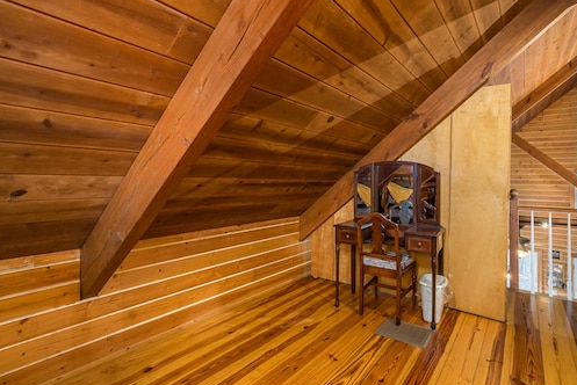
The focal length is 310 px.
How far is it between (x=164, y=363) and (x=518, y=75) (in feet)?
13.3

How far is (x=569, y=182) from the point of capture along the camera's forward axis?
5.03 m

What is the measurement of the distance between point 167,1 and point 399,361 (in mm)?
2276

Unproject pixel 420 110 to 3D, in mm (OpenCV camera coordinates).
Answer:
(1139, -703, 2583)

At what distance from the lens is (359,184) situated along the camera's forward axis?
3.05m

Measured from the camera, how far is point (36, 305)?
1.84 meters

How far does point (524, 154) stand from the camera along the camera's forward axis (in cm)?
544

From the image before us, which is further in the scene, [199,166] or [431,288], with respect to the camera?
[431,288]

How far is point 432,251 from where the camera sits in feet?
7.81

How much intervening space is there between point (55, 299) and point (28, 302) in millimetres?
122

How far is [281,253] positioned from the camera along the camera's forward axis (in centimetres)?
341

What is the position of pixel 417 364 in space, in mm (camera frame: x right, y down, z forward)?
(825, 1092, 1976)

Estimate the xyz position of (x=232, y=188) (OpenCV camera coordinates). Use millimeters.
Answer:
(-399, -33, 2308)

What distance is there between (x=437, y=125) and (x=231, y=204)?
1.89m

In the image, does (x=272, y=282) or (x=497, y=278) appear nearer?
(x=497, y=278)

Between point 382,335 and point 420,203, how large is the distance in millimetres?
1139

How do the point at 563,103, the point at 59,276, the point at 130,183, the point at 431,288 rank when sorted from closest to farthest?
1. the point at 130,183
2. the point at 59,276
3. the point at 431,288
4. the point at 563,103

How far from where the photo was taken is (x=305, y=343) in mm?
2268

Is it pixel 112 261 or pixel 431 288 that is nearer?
pixel 112 261

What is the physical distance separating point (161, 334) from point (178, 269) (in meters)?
0.47

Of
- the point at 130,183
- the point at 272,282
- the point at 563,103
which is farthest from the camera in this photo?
the point at 563,103

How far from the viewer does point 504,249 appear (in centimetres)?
246

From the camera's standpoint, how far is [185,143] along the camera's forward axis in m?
1.34
